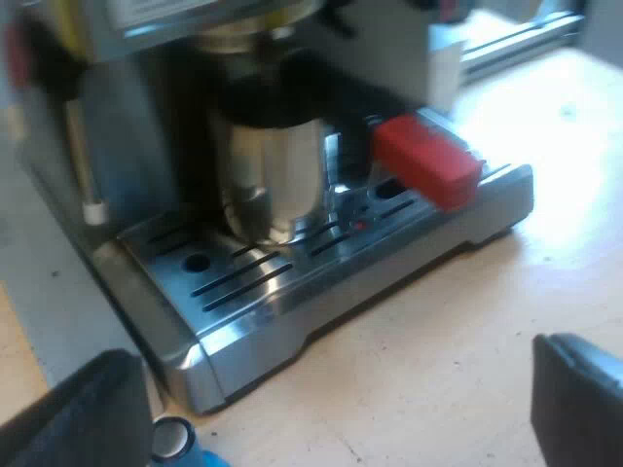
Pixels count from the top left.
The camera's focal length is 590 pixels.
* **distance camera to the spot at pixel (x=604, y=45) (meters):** 0.73
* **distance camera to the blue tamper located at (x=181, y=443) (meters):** 0.29
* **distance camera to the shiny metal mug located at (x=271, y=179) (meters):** 0.37
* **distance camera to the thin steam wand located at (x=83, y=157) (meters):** 0.36
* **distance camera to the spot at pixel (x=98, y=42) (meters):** 0.23
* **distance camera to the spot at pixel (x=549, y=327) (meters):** 0.42
